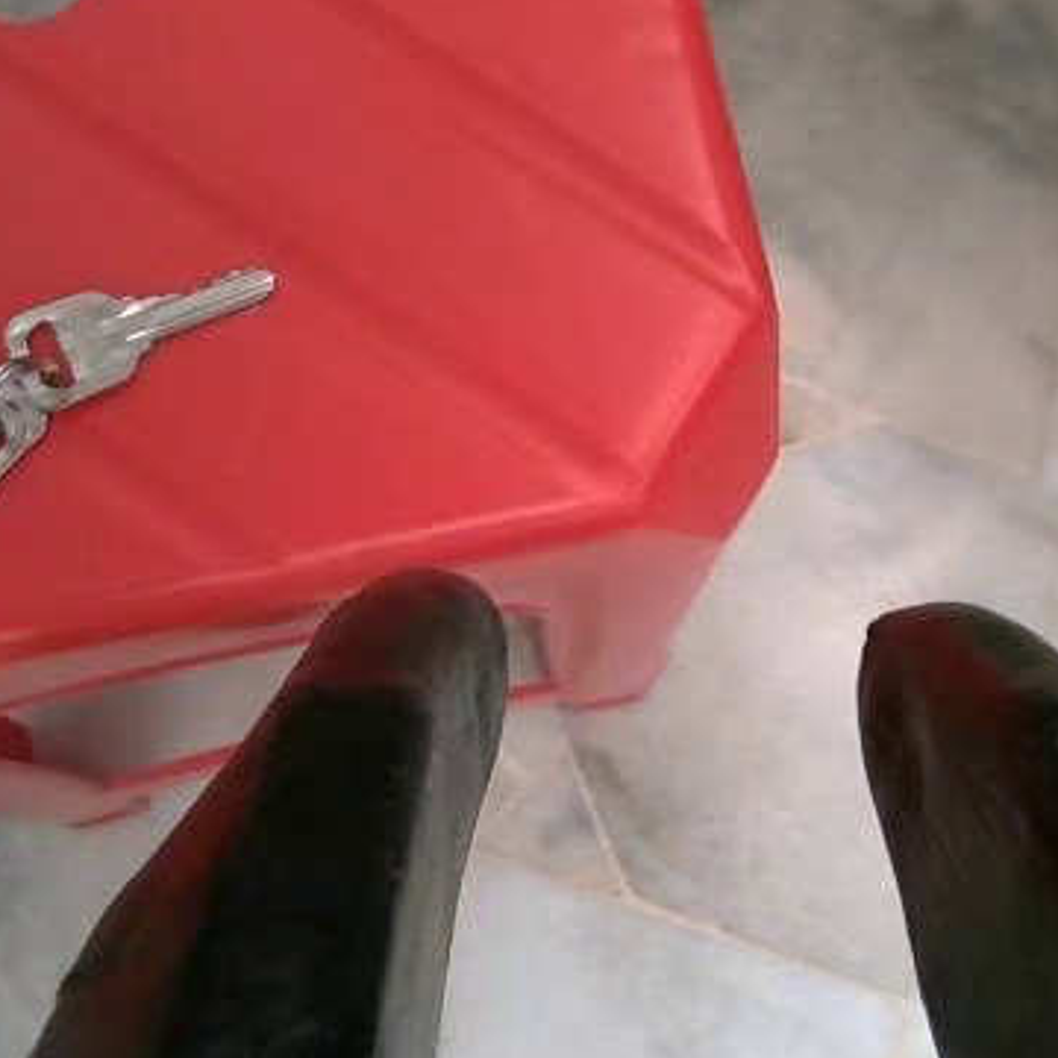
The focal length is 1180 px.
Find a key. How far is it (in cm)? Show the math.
Location: (107, 333)
Opposite edges: (23, 367), (270, 275)
Size in pixels = sqrt((270 - 23)^2 + (367 - 275)^2) = 264 px
True size ≈ 4.6 cm
Distance = focal length * true size / size in pixels = 1180 * 4.6 / 264 = 20.6 cm
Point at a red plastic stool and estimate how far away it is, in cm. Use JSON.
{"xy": [421, 92], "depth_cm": 22.6}
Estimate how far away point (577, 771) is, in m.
0.657
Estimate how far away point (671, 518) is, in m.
0.231
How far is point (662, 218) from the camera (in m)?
0.227
